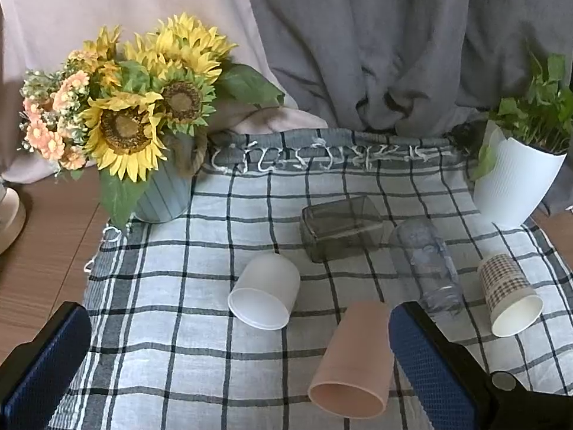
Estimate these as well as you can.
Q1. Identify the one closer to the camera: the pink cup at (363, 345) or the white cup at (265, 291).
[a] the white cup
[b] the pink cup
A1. b

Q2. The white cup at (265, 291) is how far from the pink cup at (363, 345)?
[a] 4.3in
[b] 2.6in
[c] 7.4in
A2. a

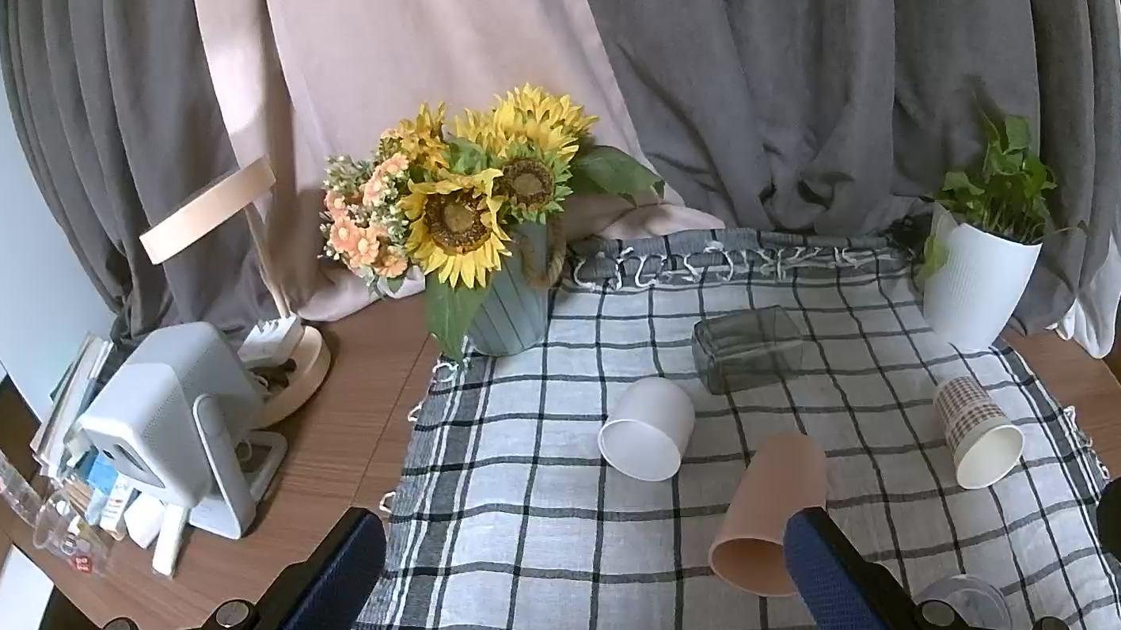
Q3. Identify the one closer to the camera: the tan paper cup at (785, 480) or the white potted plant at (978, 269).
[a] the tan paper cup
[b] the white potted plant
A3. a

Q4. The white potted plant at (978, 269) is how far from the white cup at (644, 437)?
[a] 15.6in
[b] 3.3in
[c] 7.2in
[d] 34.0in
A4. a

